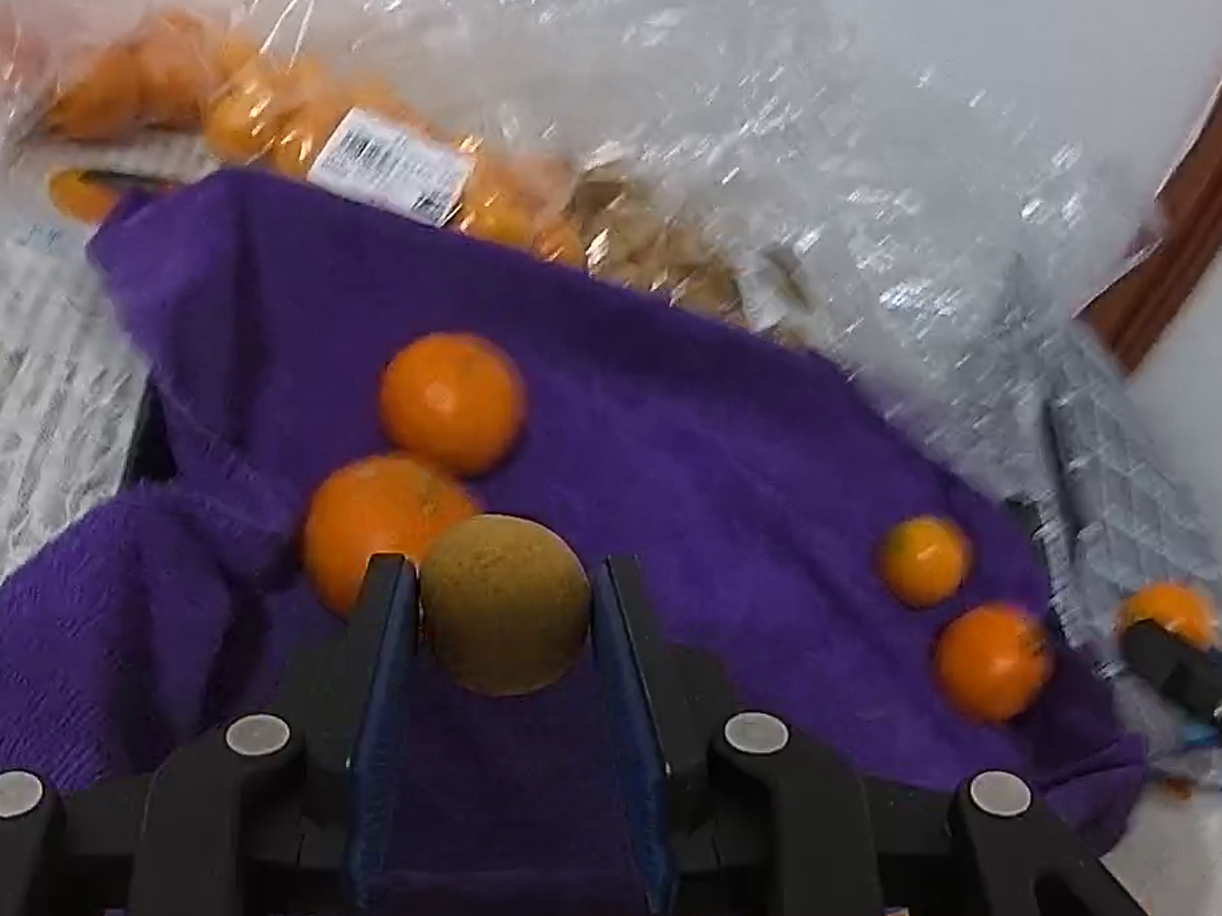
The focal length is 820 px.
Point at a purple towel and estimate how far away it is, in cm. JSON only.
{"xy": [682, 441], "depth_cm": 29.2}
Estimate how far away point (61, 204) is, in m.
0.245
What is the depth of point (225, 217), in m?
0.218
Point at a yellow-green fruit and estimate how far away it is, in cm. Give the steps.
Location: (503, 590)
Edges: (504, 515), (504, 695)
Apparent span = 695 - 515 = 180 px
Real span ≈ 2.7 cm
Depth = focal length · real span / apparent span = 820 · 2.7 / 180 = 12.3 cm
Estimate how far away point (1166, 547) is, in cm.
38.5
